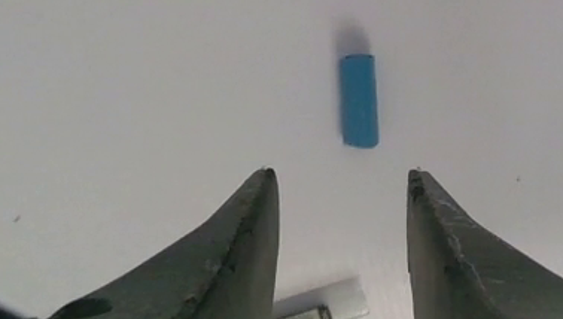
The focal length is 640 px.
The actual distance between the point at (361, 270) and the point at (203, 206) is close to 0.064 m.
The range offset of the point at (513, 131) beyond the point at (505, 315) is 0.167 m.
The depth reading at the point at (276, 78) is 0.211 m.
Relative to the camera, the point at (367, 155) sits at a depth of 0.226 m.
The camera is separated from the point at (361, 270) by 0.241 m.
